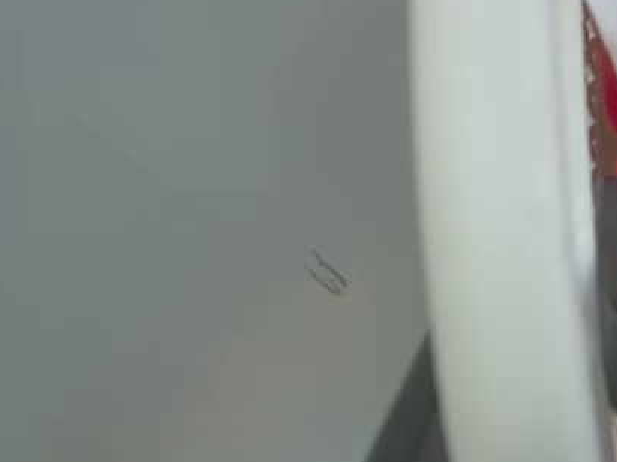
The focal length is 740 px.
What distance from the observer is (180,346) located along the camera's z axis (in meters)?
0.233

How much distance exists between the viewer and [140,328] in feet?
0.767

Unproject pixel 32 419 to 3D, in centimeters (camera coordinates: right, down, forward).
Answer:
(-7.4, 5.2, 24.2)

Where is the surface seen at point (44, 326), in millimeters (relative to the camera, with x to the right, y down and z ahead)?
(-71, 26, 240)

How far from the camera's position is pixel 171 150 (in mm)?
228

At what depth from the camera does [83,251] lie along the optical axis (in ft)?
0.772

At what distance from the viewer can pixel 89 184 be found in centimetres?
23.4

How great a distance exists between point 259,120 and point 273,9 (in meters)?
0.032

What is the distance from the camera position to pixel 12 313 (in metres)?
0.243

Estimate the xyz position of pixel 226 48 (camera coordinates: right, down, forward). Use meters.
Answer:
(-0.023, -0.053, 0.223)

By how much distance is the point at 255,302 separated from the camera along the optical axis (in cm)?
22.9

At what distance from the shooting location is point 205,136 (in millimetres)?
226

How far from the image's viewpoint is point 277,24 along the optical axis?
0.220 metres
